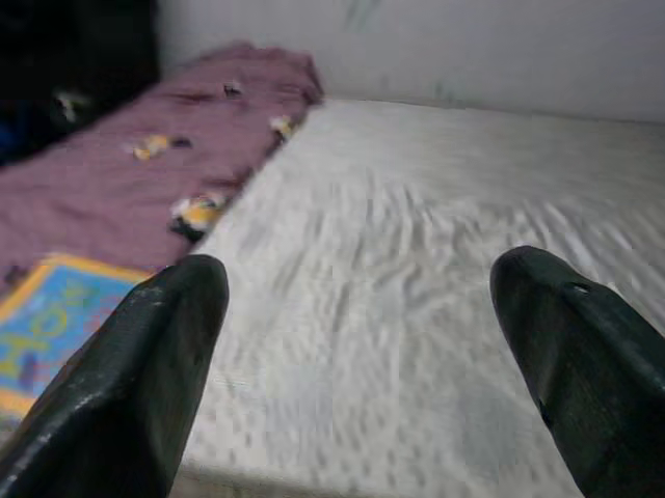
From the look of it, pixel (529, 142) is 1079 millimeters from the camera.
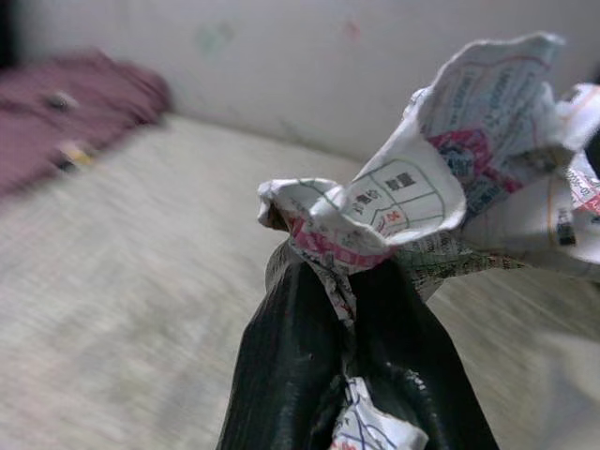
From the look of it, pixel (103, 176) is 857 millimeters from the camera.
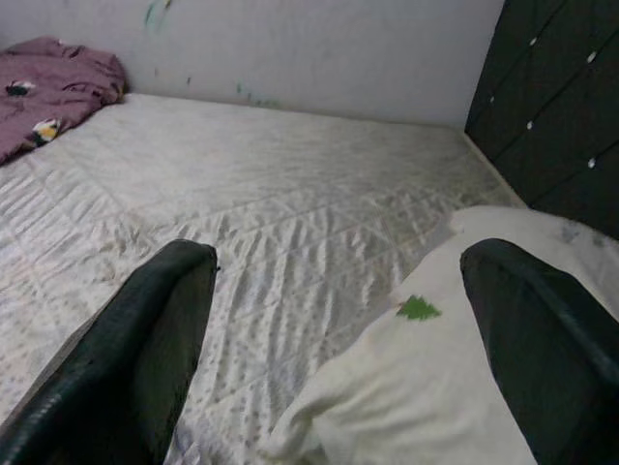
From the look of it, pixel (296, 311) is 594 millimeters from the camera.
